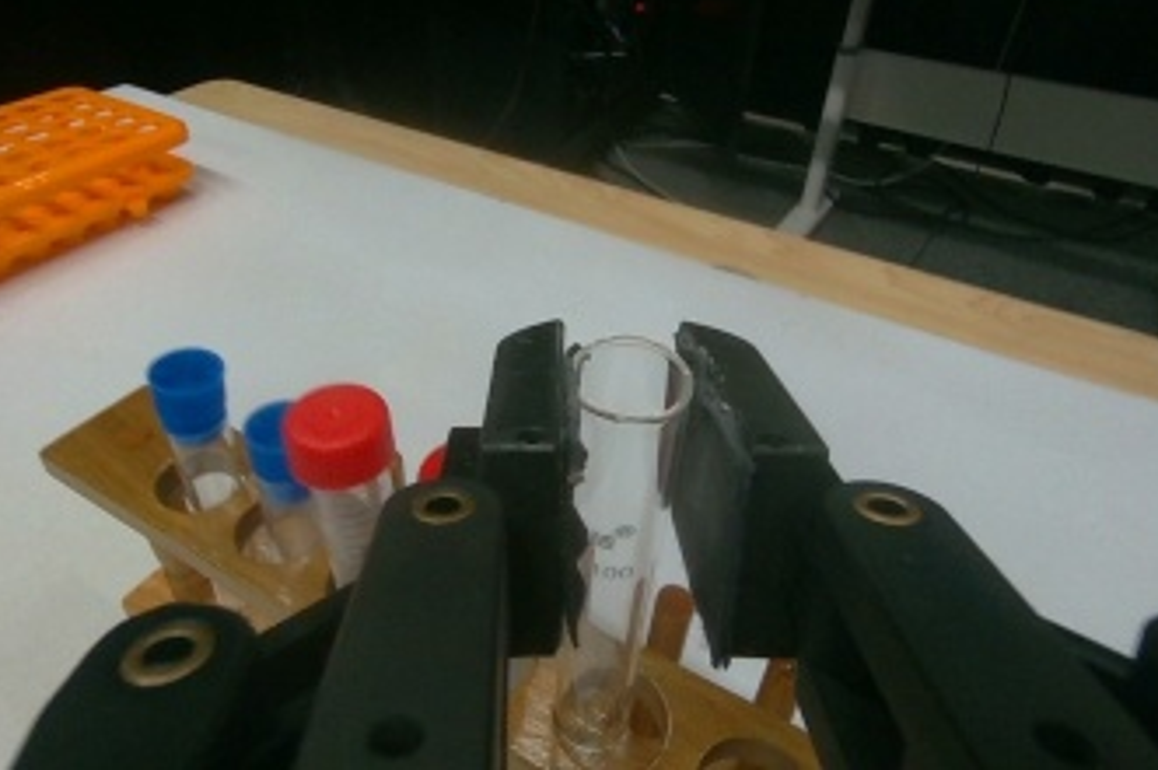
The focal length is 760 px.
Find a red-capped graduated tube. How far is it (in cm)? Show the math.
Position in the image: (337, 421)
Endpoints: (313, 492), (394, 469)
Size in the image = sqrt((394 - 313)^2 + (492 - 469)^2) = 84 px
True size ≈ 1.6 cm
Depth = focal length * true size / size in the image = 760 * 1.6 / 84 = 14.5 cm
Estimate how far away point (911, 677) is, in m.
0.054
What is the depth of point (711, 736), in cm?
14.7
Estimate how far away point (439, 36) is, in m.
1.623
